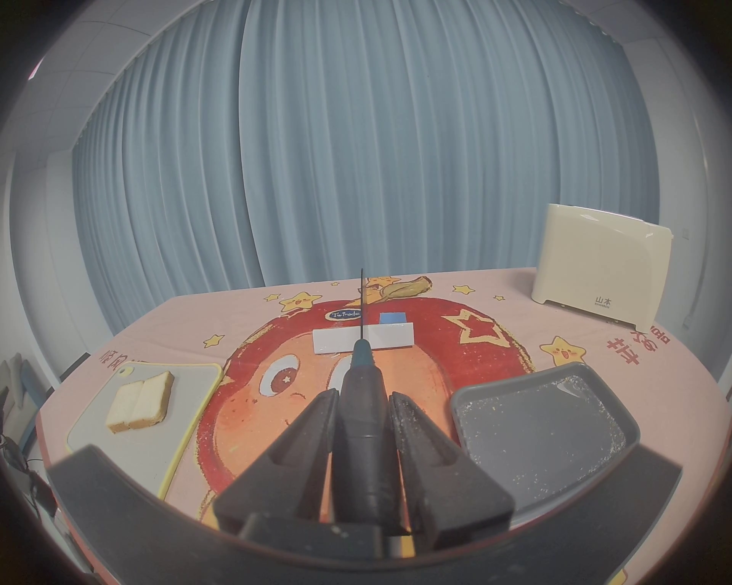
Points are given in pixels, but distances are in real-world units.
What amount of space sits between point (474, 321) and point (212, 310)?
500 millimetres

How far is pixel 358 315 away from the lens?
0.302 metres

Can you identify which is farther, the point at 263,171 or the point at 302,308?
the point at 263,171

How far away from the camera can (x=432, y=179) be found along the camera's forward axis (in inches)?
30.35

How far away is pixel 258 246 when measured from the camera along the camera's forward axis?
2.895 ft

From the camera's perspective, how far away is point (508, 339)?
0.677 feet

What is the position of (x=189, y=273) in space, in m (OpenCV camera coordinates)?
(-1.160, -0.127, 1.033)

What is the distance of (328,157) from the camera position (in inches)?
29.45

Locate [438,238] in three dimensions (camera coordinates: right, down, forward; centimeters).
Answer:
(34.0, -25.3, 88.3)

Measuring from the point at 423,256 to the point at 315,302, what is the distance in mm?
683

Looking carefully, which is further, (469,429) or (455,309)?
(455,309)

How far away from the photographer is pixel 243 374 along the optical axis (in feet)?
0.653

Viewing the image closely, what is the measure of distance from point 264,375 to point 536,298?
0.414 meters

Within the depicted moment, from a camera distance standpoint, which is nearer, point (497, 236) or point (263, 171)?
point (263, 171)

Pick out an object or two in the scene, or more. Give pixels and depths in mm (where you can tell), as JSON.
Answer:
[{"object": "small blue tag", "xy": [392, 316], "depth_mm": 287}, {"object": "dark grey tray", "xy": [534, 437]}]

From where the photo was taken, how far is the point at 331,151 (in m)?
0.732

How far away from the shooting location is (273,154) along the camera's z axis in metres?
0.763
